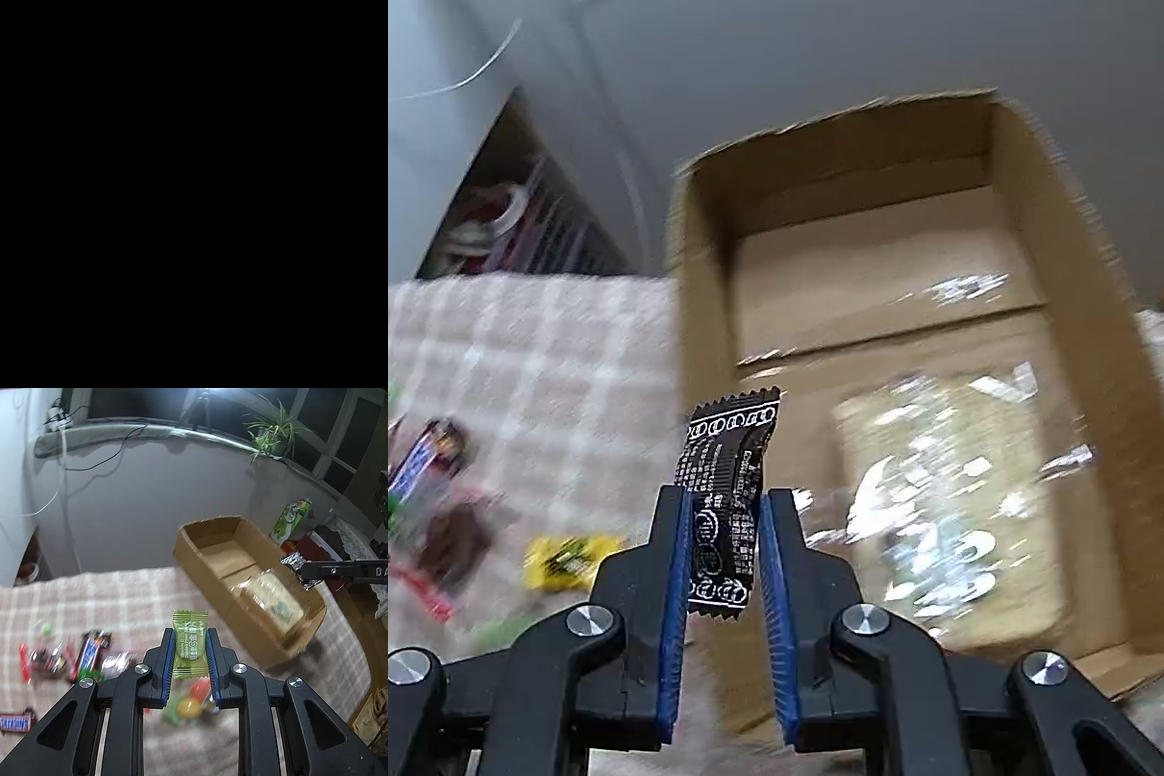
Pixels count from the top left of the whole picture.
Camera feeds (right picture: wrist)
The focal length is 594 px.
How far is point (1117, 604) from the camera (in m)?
0.18
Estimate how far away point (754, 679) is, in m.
0.20
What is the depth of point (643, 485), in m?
0.28
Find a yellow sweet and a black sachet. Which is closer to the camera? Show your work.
Yellow sweet: pixel (571, 562), depth ≈ 26.3 cm
Black sachet: pixel (729, 497), depth ≈ 12.4 cm
Depths: 12.4 < 26.3
Answer: black sachet
